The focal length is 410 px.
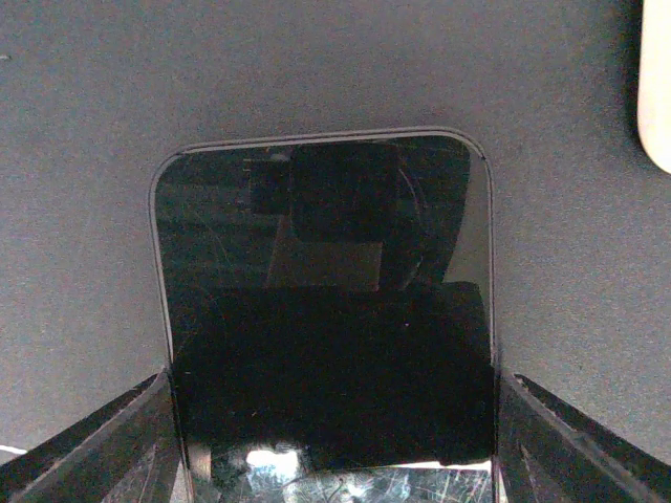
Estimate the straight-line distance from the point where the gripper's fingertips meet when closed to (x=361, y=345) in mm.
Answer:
19

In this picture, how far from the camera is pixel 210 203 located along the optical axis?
81 mm

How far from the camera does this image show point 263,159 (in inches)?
3.16

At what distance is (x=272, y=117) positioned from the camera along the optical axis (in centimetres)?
8.7

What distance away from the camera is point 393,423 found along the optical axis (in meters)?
0.086

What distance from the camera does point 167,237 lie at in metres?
0.083

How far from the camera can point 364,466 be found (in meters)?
0.087

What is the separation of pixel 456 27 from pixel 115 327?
0.327ft

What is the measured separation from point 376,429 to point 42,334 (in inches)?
3.11

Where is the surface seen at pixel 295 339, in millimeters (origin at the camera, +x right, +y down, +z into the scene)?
(-8, 17, 84)

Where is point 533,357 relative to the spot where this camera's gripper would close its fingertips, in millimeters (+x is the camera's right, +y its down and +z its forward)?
(46, -8, 2)

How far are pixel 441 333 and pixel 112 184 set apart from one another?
7.7 cm

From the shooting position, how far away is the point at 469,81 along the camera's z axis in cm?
8.6

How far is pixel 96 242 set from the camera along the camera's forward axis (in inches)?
3.58

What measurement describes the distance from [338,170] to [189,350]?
48mm

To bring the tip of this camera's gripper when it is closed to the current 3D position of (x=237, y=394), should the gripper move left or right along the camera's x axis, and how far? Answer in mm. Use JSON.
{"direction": "left", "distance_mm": 21}

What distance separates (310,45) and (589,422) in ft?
0.285

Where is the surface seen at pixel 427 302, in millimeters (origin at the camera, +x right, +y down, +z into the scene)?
(18, 10, 83)

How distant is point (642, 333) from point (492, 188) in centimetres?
5.2

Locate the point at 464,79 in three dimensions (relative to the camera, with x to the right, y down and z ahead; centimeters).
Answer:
(2.7, -3.7, 8.6)

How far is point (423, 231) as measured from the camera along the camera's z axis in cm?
8.2
